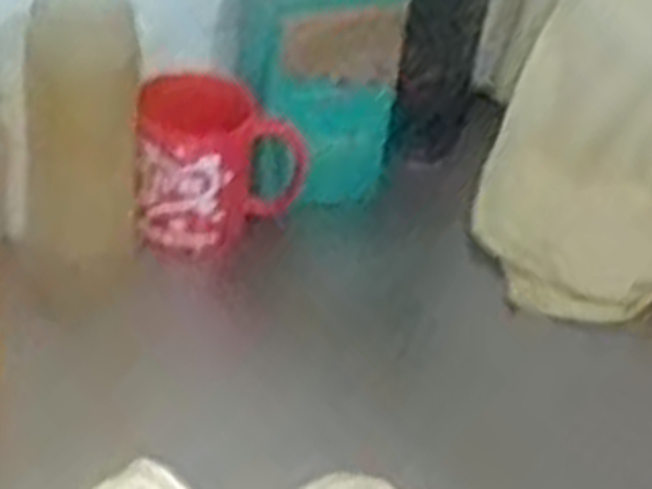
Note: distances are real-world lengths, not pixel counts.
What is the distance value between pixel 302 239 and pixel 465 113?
0.136m

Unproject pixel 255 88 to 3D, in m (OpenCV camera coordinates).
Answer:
(-0.043, -0.095, 0.913)

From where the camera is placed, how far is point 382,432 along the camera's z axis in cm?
97.8

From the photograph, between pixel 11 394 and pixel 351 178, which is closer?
pixel 11 394

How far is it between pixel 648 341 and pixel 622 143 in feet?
0.420

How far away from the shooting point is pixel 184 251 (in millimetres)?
927

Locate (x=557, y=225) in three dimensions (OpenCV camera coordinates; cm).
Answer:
(14.8, -1.2, 96.3)

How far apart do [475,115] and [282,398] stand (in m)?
0.222

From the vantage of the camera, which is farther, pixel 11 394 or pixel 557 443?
pixel 557 443

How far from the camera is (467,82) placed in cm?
94.0

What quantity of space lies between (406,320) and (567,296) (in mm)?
112

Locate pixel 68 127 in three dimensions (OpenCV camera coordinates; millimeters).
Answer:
(-143, -65, 823)

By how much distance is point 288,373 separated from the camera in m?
0.960

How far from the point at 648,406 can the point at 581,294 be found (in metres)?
0.088

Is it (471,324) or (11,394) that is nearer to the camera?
(11,394)

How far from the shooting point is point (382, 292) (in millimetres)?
970

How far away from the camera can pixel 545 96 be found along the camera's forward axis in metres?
0.970

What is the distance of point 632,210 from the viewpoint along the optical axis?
95.5 cm

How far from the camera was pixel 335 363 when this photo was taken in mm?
969

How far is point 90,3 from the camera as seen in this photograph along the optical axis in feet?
2.577

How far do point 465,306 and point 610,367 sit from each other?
10.0 cm
